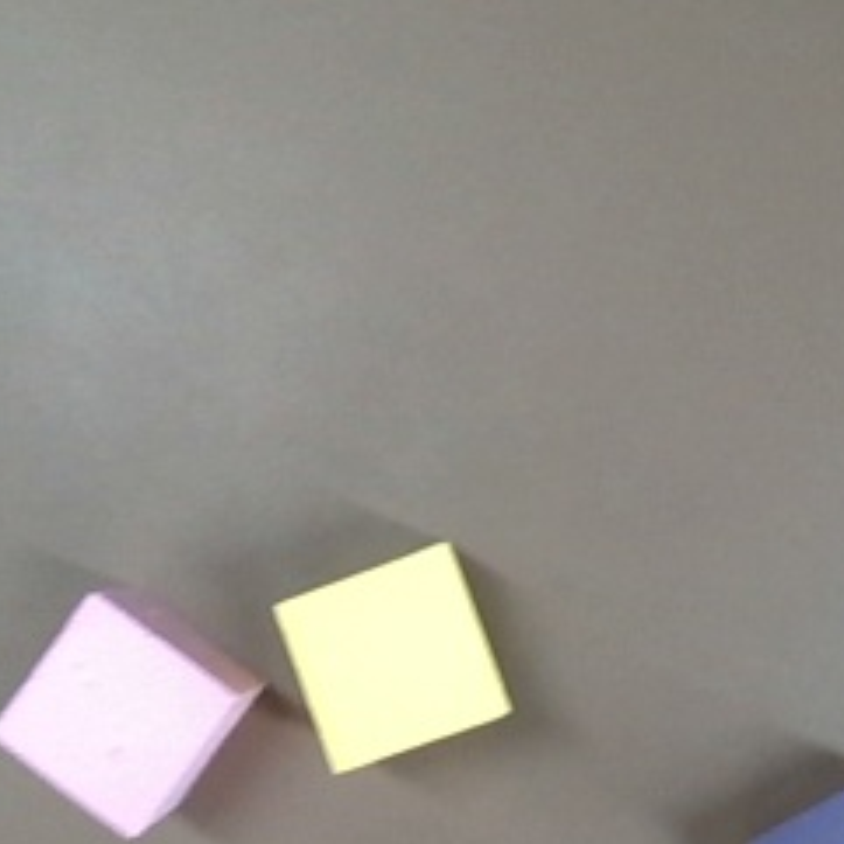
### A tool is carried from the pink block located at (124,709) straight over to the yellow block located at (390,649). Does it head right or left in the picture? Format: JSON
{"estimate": "right"}

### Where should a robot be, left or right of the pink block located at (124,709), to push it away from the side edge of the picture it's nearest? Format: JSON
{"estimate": "left"}

